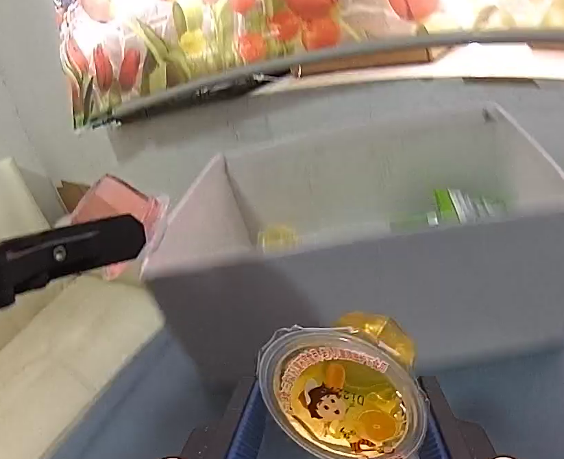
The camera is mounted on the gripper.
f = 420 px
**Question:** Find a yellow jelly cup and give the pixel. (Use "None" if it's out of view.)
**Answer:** (341, 402)

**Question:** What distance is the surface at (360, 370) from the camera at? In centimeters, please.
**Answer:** 10 cm.

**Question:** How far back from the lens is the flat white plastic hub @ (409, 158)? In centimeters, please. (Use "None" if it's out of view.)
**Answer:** None

